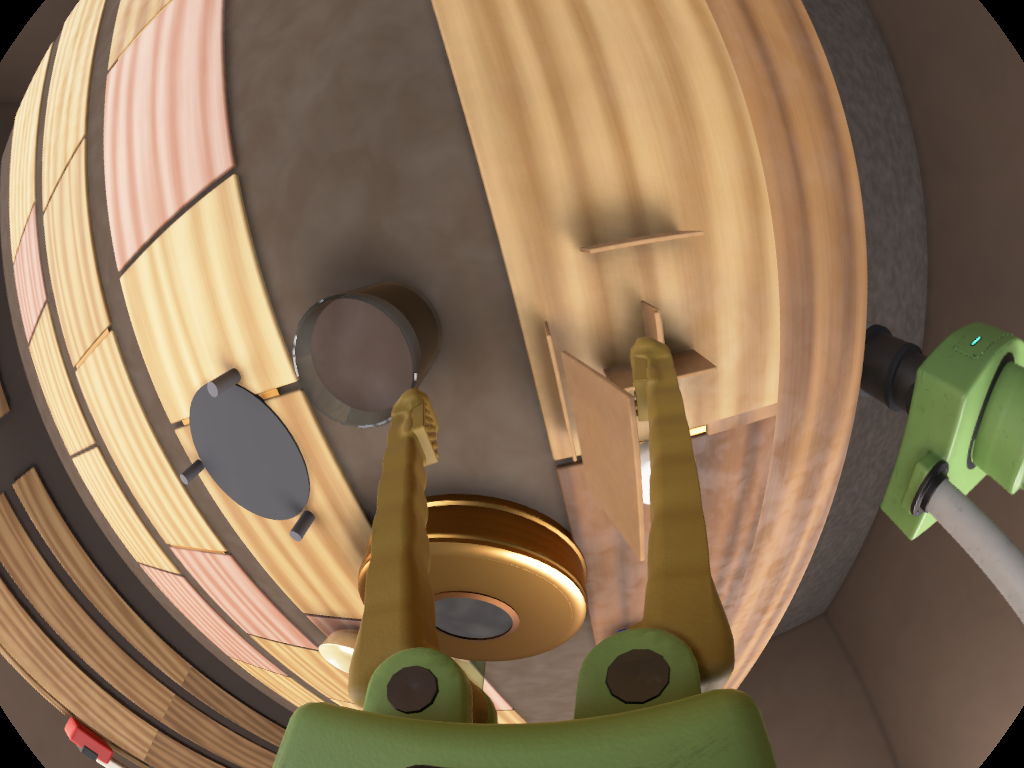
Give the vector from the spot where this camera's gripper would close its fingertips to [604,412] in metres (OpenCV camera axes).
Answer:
(0.032, 0.012, -0.015)

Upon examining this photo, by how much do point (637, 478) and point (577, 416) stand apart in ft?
0.22

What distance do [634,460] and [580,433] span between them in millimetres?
69

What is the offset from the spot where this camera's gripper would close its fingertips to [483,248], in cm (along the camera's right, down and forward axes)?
(-3.0, -10.2, 8.6)

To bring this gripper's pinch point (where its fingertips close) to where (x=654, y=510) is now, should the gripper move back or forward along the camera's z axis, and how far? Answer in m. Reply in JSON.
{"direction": "back", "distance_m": 0.099}

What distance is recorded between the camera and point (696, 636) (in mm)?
42

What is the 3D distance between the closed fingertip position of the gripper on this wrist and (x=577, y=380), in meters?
0.03

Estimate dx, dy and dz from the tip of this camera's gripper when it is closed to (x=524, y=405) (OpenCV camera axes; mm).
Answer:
(2, 17, 134)

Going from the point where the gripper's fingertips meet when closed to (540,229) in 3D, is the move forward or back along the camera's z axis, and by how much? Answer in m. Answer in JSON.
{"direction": "forward", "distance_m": 0.073}

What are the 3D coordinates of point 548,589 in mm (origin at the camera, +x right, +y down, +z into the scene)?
(35, 199, 314)

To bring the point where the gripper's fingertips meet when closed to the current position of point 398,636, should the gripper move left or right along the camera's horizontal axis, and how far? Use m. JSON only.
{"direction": "left", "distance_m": 0.030}

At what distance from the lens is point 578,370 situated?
176 mm

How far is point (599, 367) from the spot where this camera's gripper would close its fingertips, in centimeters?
12.8

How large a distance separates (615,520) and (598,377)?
3.50 inches

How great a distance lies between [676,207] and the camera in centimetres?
23.3

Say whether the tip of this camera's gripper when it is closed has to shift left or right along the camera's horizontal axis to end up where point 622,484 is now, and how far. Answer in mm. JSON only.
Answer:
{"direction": "right", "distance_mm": 43}

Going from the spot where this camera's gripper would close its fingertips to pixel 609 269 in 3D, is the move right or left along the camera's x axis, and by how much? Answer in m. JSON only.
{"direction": "right", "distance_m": 0.063}

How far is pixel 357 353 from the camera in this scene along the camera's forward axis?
232mm

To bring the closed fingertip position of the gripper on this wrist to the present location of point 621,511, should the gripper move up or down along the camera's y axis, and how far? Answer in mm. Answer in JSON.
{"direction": "down", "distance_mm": 65}

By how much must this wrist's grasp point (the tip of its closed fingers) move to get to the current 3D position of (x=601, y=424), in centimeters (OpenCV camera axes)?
(3.3, 1.8, -0.6)
